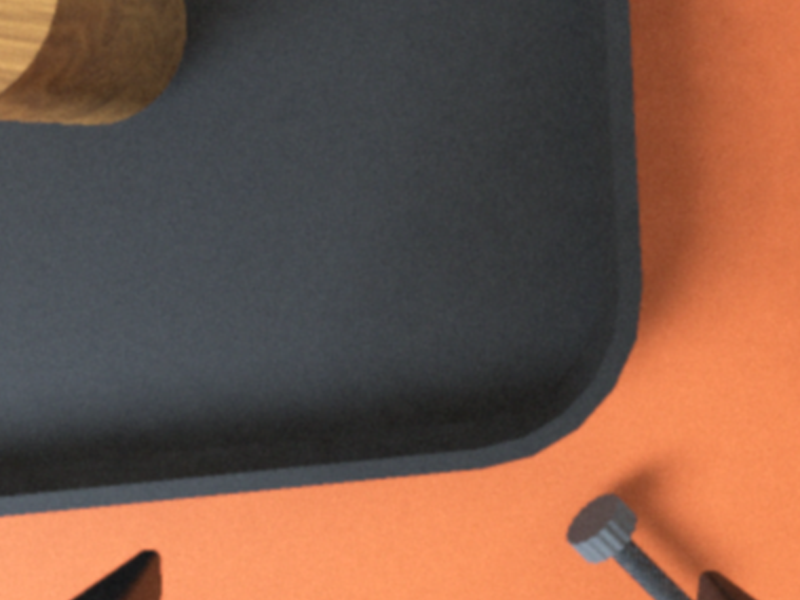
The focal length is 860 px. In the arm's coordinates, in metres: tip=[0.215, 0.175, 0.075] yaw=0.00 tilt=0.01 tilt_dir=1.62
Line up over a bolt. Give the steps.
Bolt: pixel (611, 537)
Going straight down, the gripper lands at: (426, 475)
Offset right in the image ≈ 0.037 m
Offset up in the image ≈ -0.006 m
Image right, in the arm's axes = (cos(yaw), sin(yaw)) = (cos(0.00), sin(0.00)) = (1.000, 0.000)
Image up, in the arm's axes = (-sin(yaw), cos(yaw)) = (0.000, 1.000)
Move = offset right × image right + offset up × image up = 0.037 × (1.000, 0.000) + (-0.006) × (0.000, 1.000) = (0.037, -0.006) m
Target = tip + move = (0.215, 0.175) + (0.037, -0.006) = (0.252, 0.169) m
Distance to move = √(0.037² + (-0.006)²) = 0.037 m
Lined up already (within 0.02 m)? 0.037 ≥ 0.02, so no
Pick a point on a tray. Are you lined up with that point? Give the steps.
Tray: pixel (218, 235)
Going straight down, the gripper lands at: (426, 475)
Offset right in the image ≈ -0.044 m
Offset up in the image ≈ 0.051 m
Image right, in the arm's axes = (cos(yaw), sin(yaw)) = (cos(0.00), sin(0.00)) = (1.000, 0.000)
Image up, in the arm's axes = (-sin(yaw), cos(yaw)) = (0.000, 1.000)
Move = offset right × image right + offset up × image up = -0.044 × (1.000, 0.000) + 0.051 × (0.000, 1.000) = (-0.044, 0.051) m
Target = tip + move = (0.215, 0.175) + (-0.044, 0.051) = (0.171, 0.226) m
Distance to move = √((-0.044)² + 0.051²) = 0.067 m
Lined up (within 0.02 m)? 0.067 ≥ 0.02, so no
